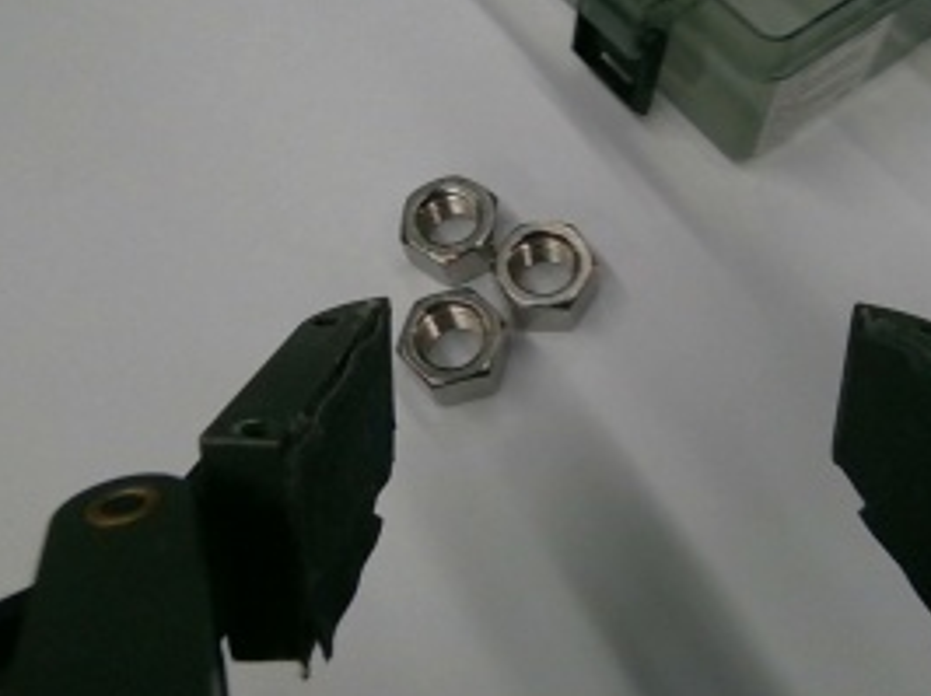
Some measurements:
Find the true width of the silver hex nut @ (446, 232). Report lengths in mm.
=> 20 mm
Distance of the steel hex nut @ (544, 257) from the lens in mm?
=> 173 mm
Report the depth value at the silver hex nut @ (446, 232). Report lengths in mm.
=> 179 mm
